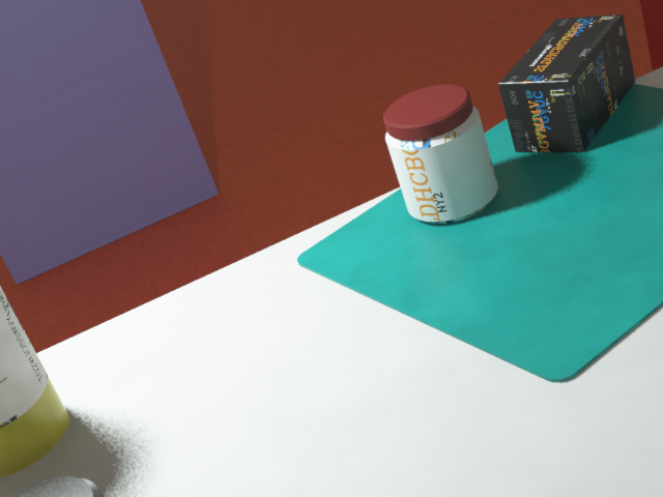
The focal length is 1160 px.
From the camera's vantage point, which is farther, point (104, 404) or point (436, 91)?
point (436, 91)

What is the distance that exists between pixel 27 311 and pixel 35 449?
6.789 ft

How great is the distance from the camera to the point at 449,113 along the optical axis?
0.926m

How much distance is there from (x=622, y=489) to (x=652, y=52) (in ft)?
6.322

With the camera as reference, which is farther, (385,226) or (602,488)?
(385,226)

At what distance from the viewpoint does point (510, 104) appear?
1.015m

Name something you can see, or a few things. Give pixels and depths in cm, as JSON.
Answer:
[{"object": "box", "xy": [568, 84], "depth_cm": 97.2}, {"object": "jar", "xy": [440, 154], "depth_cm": 93.3}]

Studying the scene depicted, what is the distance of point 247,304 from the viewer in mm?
965

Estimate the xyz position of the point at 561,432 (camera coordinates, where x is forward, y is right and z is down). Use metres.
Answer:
(0.717, 0.143, 0.114)

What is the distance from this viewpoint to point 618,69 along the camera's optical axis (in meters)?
1.055

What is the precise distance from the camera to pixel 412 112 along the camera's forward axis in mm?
948

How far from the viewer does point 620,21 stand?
105.2 cm

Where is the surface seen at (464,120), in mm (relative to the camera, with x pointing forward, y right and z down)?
(935, 107, -103)

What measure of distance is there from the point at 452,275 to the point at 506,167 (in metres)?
0.167

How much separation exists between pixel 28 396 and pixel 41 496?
107mm

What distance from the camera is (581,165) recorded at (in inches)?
38.86

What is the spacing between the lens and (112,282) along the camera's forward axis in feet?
9.369

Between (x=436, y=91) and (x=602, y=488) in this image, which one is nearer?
(x=602, y=488)
